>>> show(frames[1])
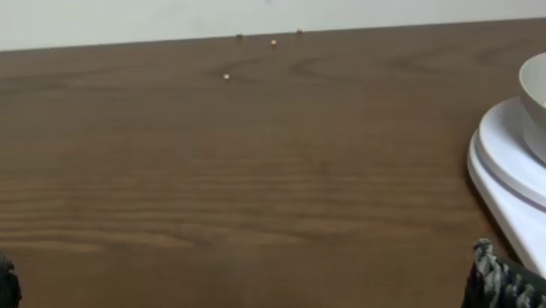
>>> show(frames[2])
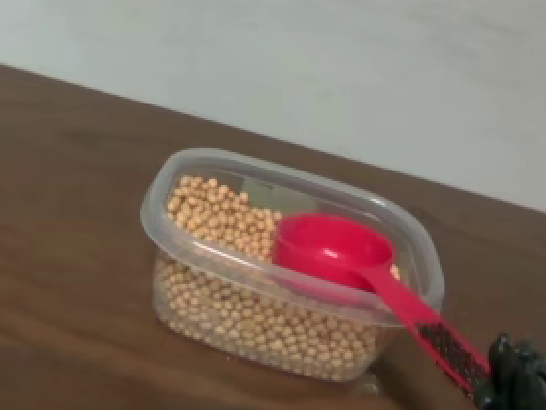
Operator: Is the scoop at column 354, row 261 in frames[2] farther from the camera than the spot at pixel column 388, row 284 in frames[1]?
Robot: yes
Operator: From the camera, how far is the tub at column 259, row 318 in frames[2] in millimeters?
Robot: 331 mm
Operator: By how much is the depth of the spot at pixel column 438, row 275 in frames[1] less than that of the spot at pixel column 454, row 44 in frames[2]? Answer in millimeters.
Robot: 290 mm
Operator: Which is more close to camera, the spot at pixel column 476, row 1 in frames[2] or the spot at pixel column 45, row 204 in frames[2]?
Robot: the spot at pixel column 45, row 204 in frames[2]
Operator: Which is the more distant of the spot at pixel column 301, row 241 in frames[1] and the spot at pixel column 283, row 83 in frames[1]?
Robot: the spot at pixel column 283, row 83 in frames[1]
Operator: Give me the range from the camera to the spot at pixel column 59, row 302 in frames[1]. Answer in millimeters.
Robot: 284 mm
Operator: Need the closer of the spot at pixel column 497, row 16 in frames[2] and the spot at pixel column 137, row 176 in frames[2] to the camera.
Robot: the spot at pixel column 137, row 176 in frames[2]
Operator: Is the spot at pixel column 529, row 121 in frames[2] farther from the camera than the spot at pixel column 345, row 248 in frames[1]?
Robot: yes
